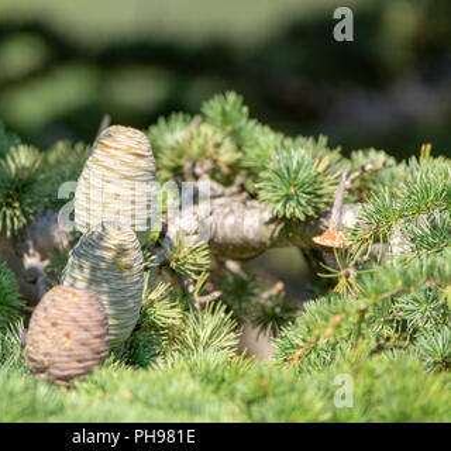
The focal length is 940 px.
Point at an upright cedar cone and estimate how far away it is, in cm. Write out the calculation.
Location: (110, 274)
Opposite edges: (97, 224), (126, 338)
Apparent span = sqrt((126 - 97)**2 + (338 - 224)**2) = 118 px
Actual span ~ 7.5 cm
Distance from the camera = focal length * actual span / apparent span = 940 * 7.5 / 118 = 59.7 cm
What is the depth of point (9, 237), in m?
0.818
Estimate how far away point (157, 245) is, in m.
0.708
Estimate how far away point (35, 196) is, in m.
0.782
